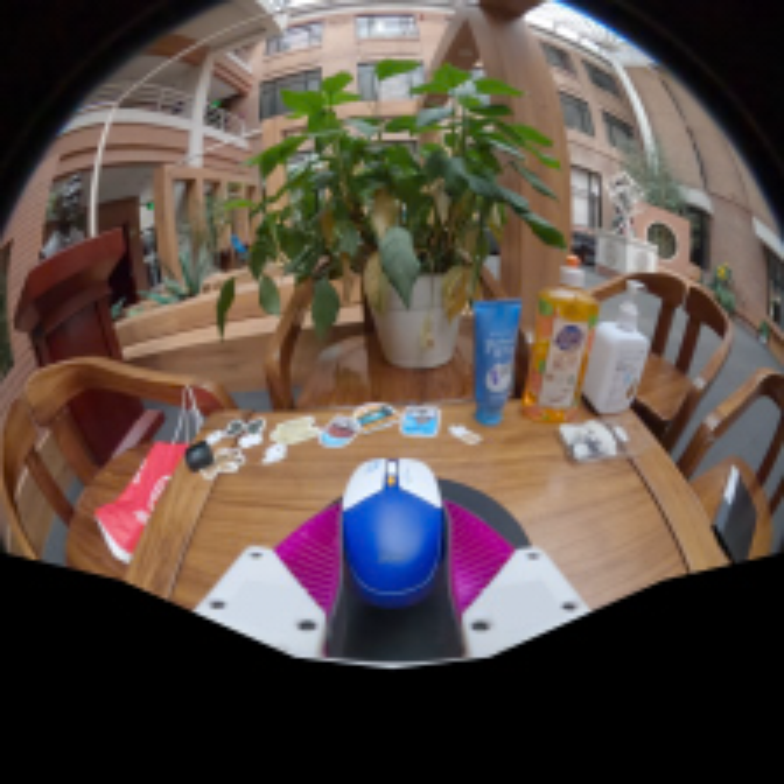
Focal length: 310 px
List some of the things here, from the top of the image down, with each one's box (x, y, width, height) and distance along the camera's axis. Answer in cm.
- orange liquid soap bottle: [522, 256, 76, 168]; 29.9 cm
- wooden chair: [266, 270, 262, 140]; 86.0 cm
- white pump bottle: [581, 280, 70, 133]; 32.8 cm
- blue tube: [472, 301, 50, 126]; 32.9 cm
- sticker: [354, 402, 45, 32]; 41.8 cm
- sticker: [399, 406, 42, 32]; 40.3 cm
- sticker: [318, 416, 42, 32]; 38.9 cm
- sticker: [270, 416, 48, 28]; 39.8 cm
- clear plastic packet: [560, 420, 70, 42]; 32.3 cm
- sticker: [448, 424, 35, 20]; 37.2 cm
- sticker: [262, 444, 25, 22]; 35.9 cm
- sticker: [200, 448, 45, 32]; 34.5 cm

